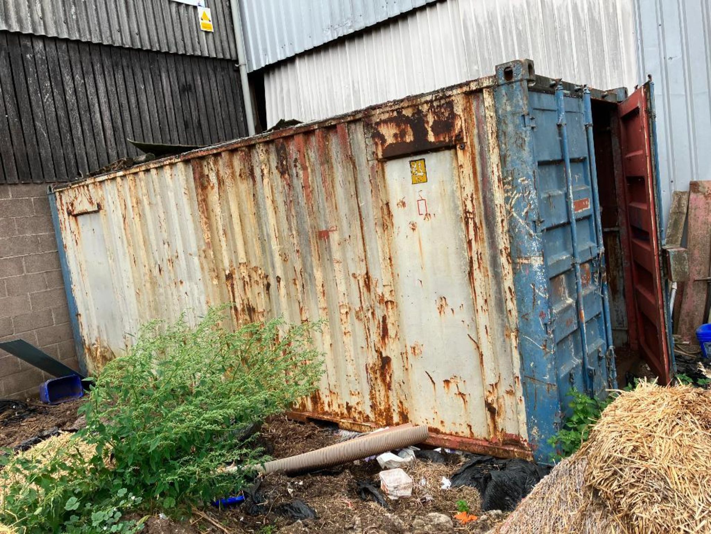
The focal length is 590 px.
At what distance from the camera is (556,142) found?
12.9ft

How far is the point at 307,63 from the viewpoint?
891cm

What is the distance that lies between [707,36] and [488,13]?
232 centimetres

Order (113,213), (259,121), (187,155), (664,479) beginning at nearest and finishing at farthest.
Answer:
(664,479), (187,155), (113,213), (259,121)

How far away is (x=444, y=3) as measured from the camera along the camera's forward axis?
730cm

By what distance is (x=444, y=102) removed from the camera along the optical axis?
150 inches

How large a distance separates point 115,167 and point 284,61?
364cm

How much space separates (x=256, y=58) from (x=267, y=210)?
544 centimetres

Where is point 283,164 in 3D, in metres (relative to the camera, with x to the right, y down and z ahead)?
(-0.60, -0.84, 4.85)

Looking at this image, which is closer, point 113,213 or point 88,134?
point 113,213

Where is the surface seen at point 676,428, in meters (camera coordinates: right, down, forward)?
(1.24, 0.62, 2.27)

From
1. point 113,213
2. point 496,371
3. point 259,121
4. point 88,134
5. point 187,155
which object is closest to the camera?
point 496,371

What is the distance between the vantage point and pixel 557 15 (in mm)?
6422

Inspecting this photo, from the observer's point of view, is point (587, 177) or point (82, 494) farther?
point (587, 177)

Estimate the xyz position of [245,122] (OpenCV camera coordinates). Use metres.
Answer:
(-1.87, -2.45, 10.00)

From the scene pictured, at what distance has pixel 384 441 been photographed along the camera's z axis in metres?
4.17

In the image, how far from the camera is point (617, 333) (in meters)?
5.67

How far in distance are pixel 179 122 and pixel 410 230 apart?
610 centimetres

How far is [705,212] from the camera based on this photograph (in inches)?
240

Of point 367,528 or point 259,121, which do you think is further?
point 259,121

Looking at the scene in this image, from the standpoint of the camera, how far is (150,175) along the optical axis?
19.9 ft

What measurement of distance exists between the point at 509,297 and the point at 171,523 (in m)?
2.36

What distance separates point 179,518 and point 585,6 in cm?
613
